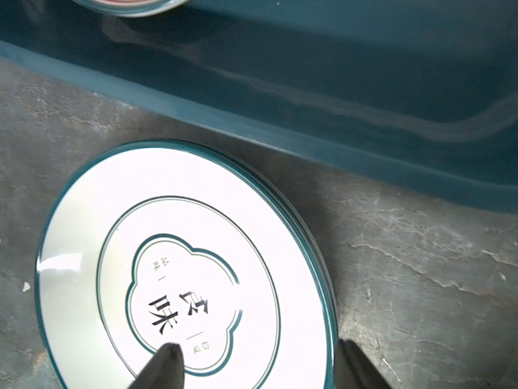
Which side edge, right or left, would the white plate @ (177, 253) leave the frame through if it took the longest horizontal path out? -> Right.
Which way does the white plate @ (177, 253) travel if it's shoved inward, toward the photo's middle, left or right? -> Right.
